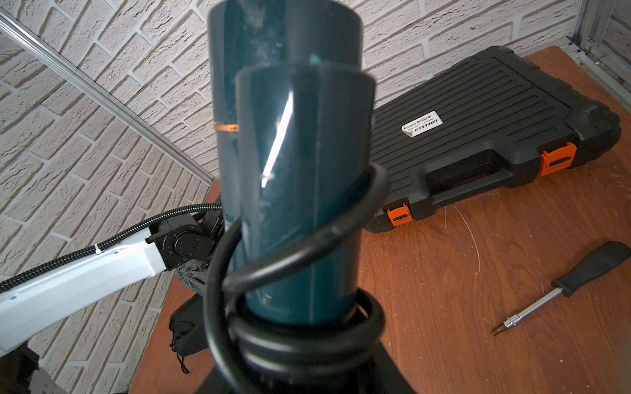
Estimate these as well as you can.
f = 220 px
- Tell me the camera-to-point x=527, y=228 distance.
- approximately 33 cm
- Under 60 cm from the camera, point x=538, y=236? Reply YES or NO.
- YES
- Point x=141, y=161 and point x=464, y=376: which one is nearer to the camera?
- point x=464, y=376
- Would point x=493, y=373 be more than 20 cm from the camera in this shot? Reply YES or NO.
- YES
